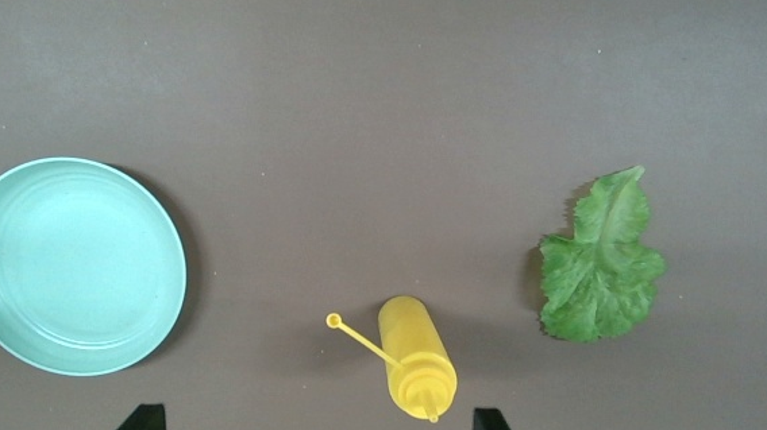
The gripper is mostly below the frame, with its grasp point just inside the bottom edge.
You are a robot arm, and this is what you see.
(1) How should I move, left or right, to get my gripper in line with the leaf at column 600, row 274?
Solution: Right.
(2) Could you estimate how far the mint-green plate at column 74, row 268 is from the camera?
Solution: 47.7 centimetres.
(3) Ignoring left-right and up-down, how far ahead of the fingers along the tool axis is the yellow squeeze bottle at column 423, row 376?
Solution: 17.9 centimetres.
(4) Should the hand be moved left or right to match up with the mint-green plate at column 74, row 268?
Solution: Left.
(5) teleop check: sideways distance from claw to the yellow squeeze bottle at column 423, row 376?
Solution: Right 5.6 centimetres.
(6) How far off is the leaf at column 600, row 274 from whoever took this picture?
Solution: 47.6 centimetres.
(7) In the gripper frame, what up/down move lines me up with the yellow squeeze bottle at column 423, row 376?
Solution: Down 6.0 centimetres.
